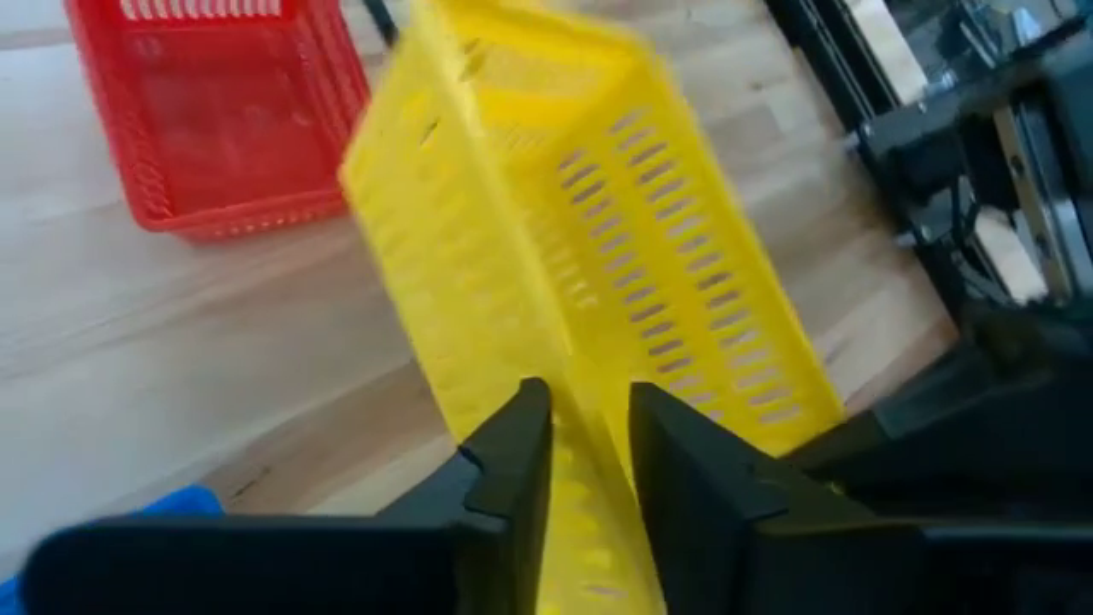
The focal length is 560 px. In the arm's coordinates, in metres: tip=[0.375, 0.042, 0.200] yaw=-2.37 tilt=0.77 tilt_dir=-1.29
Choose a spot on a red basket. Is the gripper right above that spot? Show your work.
Red basket: at (229, 87)
Where the gripper would land: (577, 415)
Gap right in the picture: about -0.114 m
Gap up in the picture: about 0.198 m
Picture right, in the arm's axes = (cos(yaw), sin(yaw)) = (cos(-2.37), sin(-2.37)) = (-0.717, -0.697)
Picture up, in the arm's axes = (-sin(yaw), cos(yaw)) = (0.697, -0.717)
Move = gap right * picture right + gap up * picture up = -0.114 * (-0.717, -0.697) + 0.198 * (0.697, -0.717) = (0.220, -0.063) m
New position = tip + move = (0.375, 0.042) + (0.220, -0.063) = (0.595, -0.021) m
Length of the move = sqrt(0.220^2 + (-0.063)^2) = 0.229 m
Lined up (within 0.02 m)? 0.229 >= 0.02, so no
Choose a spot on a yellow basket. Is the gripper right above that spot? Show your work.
Yellow basket: at (578, 274)
Where the gripper would land: (577, 415)
Gap right in the picture: about 0.044 m
Gap up in the picture: about 0.071 m
Picture right, in the arm's axes = (cos(yaw), sin(yaw)) = (cos(-2.37), sin(-2.37)) = (-0.717, -0.697)
Picture up, in the arm's axes = (-sin(yaw), cos(yaw)) = (0.697, -0.717)
Move = gap right * picture right + gap up * picture up = 0.044 * (-0.717, -0.697) + 0.071 * (0.697, -0.717) = (0.018, -0.082) m
New position = tip + move = (0.375, 0.042) + (0.018, -0.082) = (0.393, -0.040) m
Length of the move = sqrt(0.018^2 + (-0.082)^2) = 0.084 m
Lined up (within 0.02 m)? 0.084 >= 0.02, so no
